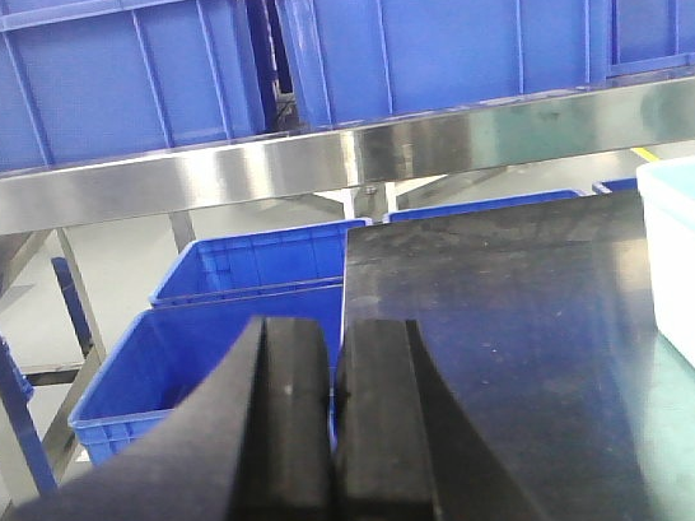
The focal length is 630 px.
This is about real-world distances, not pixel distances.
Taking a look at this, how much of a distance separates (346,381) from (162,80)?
1.956 feet

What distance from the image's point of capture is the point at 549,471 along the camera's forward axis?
31.1 cm

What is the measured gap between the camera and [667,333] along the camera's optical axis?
0.390m

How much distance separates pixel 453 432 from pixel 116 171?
1.941 feet

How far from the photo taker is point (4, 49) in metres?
0.609

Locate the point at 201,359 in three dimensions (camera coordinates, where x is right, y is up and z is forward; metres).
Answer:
(-0.264, -0.180, 1.146)

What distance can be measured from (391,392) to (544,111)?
559 mm

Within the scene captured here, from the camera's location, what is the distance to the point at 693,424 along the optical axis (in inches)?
12.86

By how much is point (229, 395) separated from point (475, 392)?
301 millimetres

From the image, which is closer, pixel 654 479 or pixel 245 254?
pixel 654 479

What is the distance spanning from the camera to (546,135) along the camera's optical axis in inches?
23.92

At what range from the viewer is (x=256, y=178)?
623 millimetres

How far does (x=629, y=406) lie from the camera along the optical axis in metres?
0.345

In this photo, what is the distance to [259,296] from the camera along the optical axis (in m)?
1.133

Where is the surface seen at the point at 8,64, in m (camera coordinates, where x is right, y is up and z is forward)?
(-0.344, 0.199, 0.615)

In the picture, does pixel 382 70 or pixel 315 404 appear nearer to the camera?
pixel 315 404

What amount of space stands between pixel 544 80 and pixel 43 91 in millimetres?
515

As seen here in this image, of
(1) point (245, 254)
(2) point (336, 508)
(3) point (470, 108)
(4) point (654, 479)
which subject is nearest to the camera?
(2) point (336, 508)

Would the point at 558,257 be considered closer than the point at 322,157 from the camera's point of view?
Yes

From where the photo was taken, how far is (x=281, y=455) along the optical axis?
87 mm

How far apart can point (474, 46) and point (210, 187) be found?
11.92 inches

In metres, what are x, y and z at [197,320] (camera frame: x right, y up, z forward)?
(-0.267, -0.107, 1.120)

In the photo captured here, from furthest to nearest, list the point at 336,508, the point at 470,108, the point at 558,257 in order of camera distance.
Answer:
the point at 470,108 → the point at 558,257 → the point at 336,508
